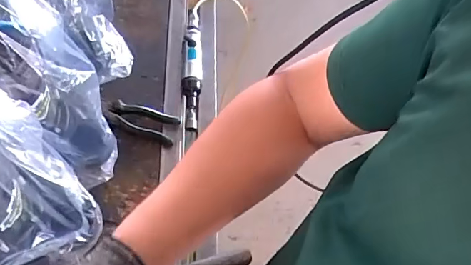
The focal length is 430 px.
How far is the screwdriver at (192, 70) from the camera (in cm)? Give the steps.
Opposite edges: (195, 7), (189, 132)
True span across the line of sight: about 25.2 cm
Apparent span = sqrt((195 - 189)^2 + (132 - 7)^2) = 125 px
Depth = focal length * true span / apparent span = 430 * 25.2 / 125 = 86.7 cm
